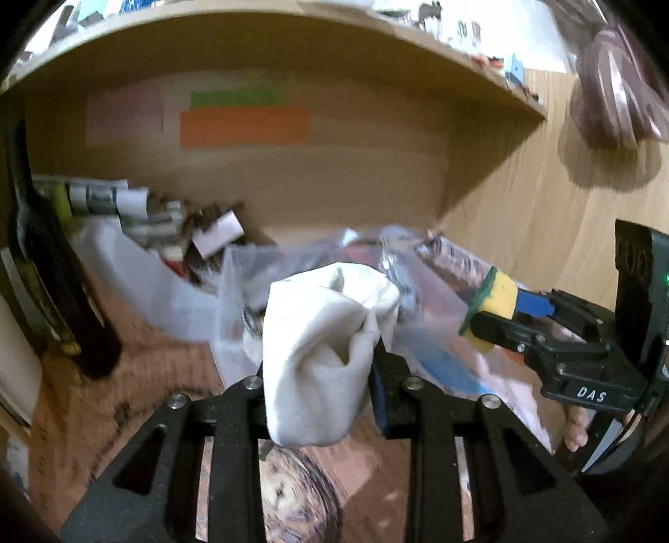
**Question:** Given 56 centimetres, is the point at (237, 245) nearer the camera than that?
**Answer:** yep

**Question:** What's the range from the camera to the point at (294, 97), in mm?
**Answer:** 330

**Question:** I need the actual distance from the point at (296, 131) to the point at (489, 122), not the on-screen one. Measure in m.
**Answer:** 0.36

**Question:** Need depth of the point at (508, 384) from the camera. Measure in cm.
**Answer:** 23

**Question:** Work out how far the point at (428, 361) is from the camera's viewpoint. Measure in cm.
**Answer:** 28

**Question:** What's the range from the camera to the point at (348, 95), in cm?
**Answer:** 35

